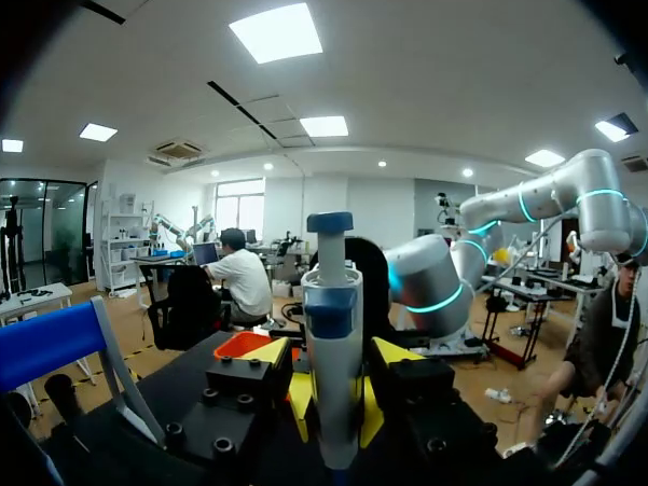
<question>As seen in the photo, which lies farther from the camera: point <485, 404> or point <424, 212>?
1. point <485, 404> 2. point <424, 212></question>
<answer>2.</answer>
<question>I'm trying to figure out if point <274, 320> or point <149, 169> is closer to the camera. Which?
1. point <149, 169> 2. point <274, 320></question>
<answer>2.</answer>
<question>How far off is point <283, 288> from whoever took this picture?
1. 3.90 m 2. 5.60 m 3. 2.71 m 4. 8.05 m</question>
<answer>1.</answer>
<question>how far away is point <330, 148> from the camera in this shot
1. 7.31 m 2. 1.82 m 3. 3.65 m 4. 14.66 m</question>
<answer>3.</answer>
<question>distance camera point <367, 116>
1. 2.61 m 2. 12.17 m 3. 5.63 m</question>
<answer>1.</answer>
<question>What's the as-the-crow-flies distance from point <424, 212> to point <274, 320>?
1. 2.63 m 2. 4.21 m</question>
<answer>2.</answer>
